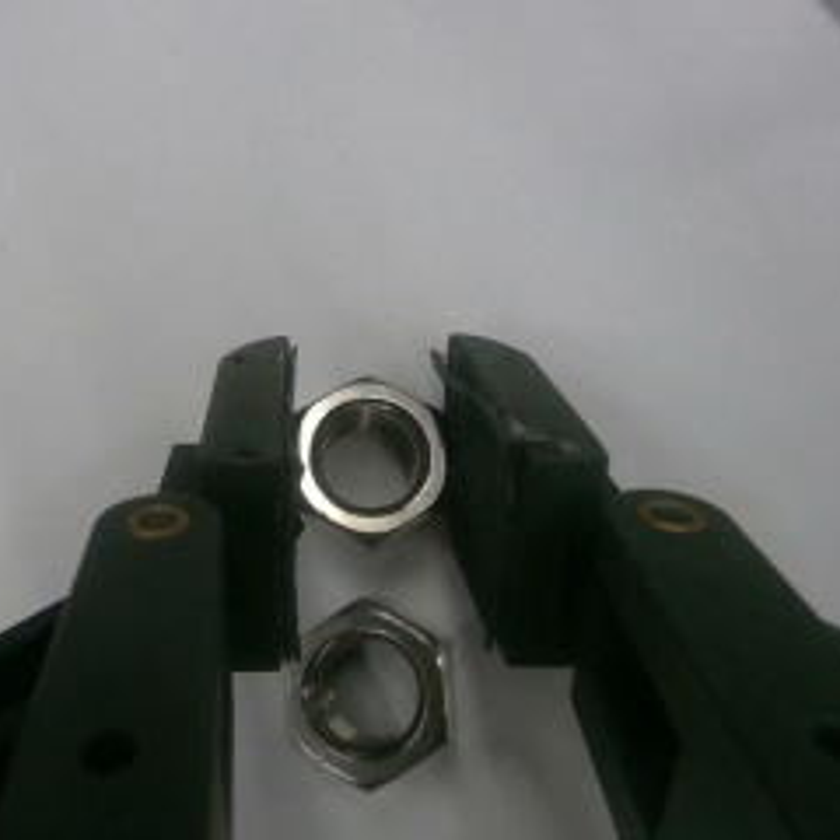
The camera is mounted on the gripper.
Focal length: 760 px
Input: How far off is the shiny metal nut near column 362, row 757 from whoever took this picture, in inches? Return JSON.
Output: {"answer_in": 4}
